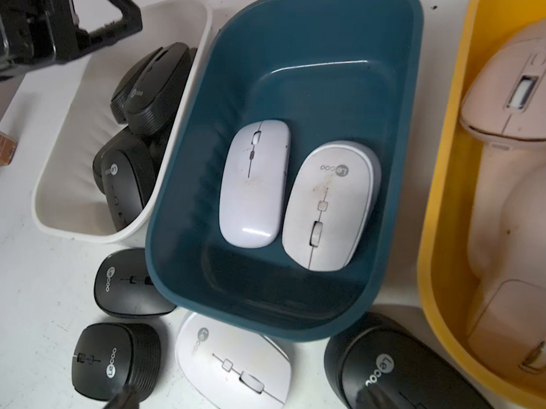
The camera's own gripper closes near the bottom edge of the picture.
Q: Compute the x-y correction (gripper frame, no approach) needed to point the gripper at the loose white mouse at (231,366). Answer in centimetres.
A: 1.3 centimetres to the left, then 8.6 centimetres down
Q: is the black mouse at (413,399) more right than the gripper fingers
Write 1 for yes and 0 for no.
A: 1
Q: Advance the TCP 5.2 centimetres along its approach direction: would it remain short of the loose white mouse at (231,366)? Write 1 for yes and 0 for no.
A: 1
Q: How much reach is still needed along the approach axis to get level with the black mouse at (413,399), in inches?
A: 1.8 inches
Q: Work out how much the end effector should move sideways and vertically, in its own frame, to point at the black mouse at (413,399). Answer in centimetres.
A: 8.8 centimetres to the right, then 6.3 centimetres down
